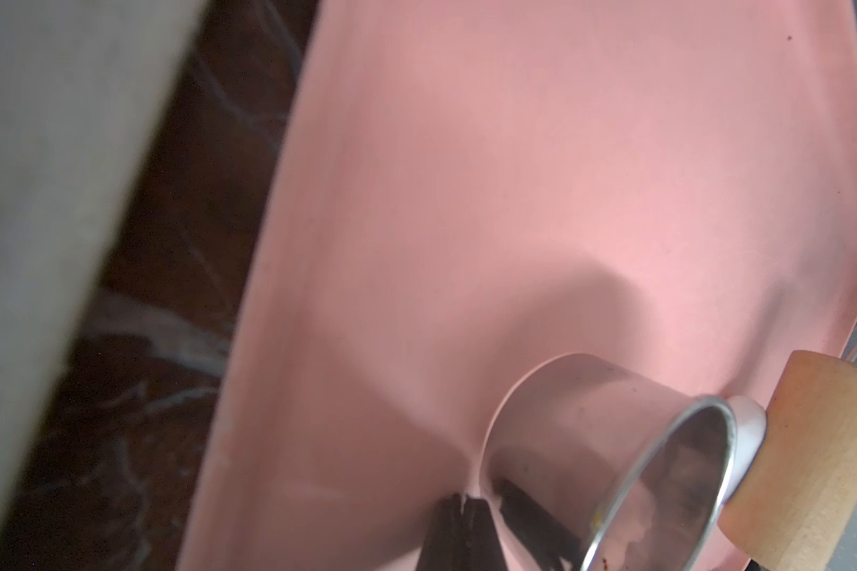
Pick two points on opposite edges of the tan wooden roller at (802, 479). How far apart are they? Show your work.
Actual span ≈ 9.4 cm
Opposite edges: (763, 567), (854, 363)
Apparent span = √((854 − 763)² + (567 − 363)²) = 223 px
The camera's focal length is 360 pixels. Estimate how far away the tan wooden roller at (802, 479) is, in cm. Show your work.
Distance from the camera = focal length × actual span / apparent span = 360 × 9.4 / 223 = 15.2 cm
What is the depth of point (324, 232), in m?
0.06
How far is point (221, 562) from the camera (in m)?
0.07
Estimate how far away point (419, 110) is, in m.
0.06
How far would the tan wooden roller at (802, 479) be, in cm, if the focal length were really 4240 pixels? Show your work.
Distance from the camera = focal length × actual span / apparent span = 4240 × 9.4 / 223 = 178.7 cm
